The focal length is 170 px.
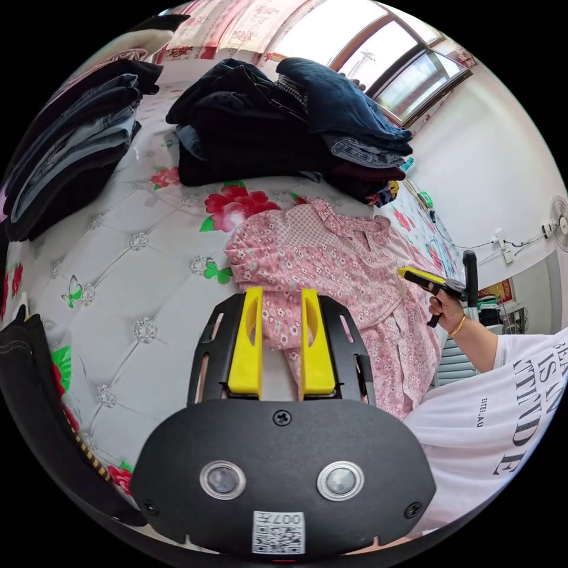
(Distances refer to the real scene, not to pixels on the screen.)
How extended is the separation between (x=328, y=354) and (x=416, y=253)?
0.689m

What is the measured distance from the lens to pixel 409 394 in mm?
283

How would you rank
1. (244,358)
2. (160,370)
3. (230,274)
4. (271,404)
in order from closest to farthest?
(271,404) → (244,358) → (160,370) → (230,274)

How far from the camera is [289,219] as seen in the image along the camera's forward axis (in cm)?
27.9

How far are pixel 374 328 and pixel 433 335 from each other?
1.074 feet

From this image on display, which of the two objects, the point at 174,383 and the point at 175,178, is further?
the point at 175,178

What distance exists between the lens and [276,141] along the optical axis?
24.7 cm

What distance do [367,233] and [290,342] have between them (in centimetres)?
33.3

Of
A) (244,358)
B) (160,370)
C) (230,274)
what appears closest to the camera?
(244,358)

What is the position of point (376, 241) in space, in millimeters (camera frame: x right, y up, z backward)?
(228, 119, -381)

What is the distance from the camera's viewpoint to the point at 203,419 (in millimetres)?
42

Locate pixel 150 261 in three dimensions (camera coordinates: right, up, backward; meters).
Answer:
(-0.190, 0.038, -0.186)

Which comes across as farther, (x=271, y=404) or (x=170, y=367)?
(x=170, y=367)

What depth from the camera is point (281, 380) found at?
0.207 meters

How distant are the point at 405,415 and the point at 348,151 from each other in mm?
638

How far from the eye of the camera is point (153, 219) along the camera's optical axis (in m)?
0.204

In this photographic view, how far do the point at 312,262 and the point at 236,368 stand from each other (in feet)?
0.740

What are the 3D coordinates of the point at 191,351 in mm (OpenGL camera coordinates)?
(-116, -76, -176)

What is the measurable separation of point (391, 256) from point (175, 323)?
0.482 meters

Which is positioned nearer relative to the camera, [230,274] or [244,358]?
[244,358]

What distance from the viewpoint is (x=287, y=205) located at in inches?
12.72

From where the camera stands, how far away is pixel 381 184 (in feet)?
1.349

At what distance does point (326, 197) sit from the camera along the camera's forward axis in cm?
39.4
